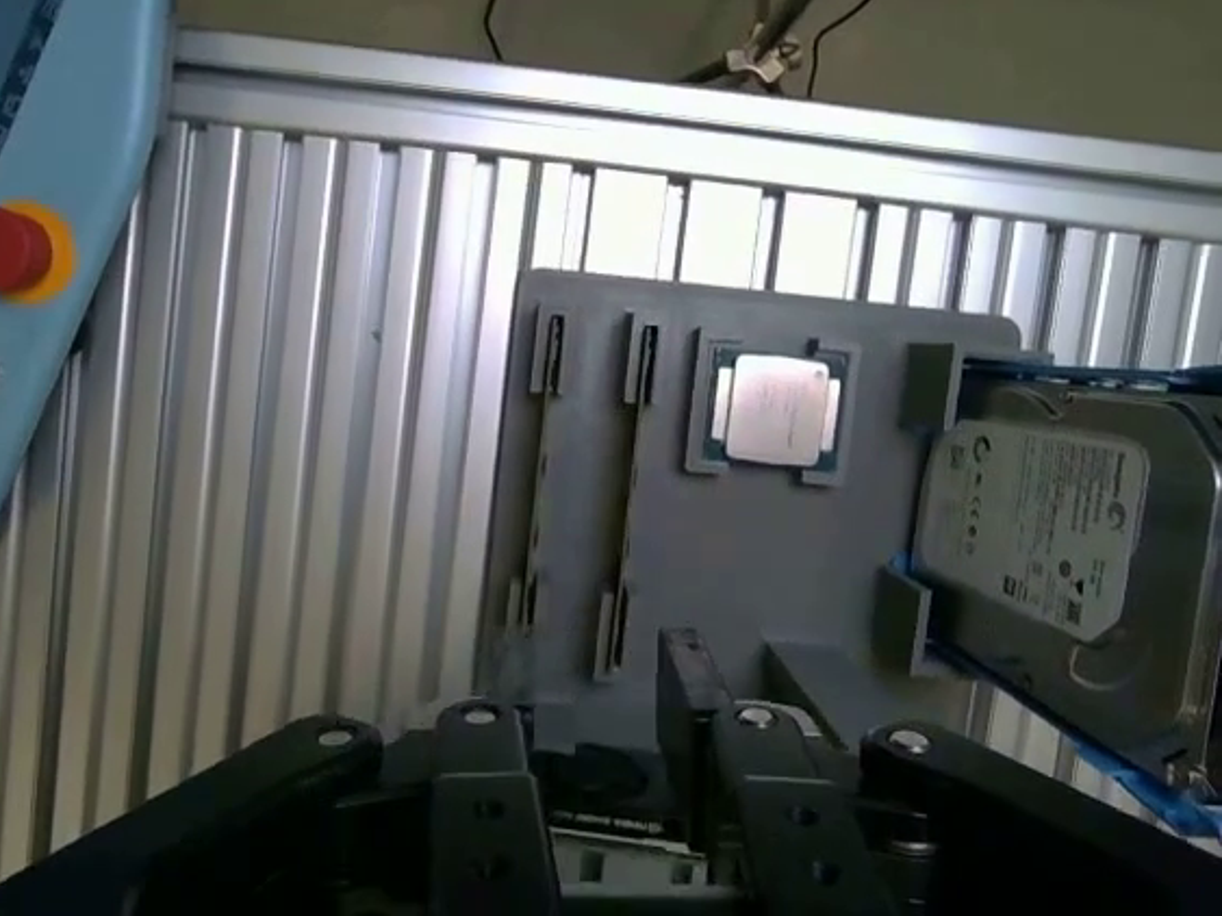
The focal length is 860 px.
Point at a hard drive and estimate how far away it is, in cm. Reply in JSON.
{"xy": [1071, 509], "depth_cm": 25.5}
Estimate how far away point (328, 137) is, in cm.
35.1
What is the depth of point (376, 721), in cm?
36.7
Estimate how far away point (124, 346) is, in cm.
35.6
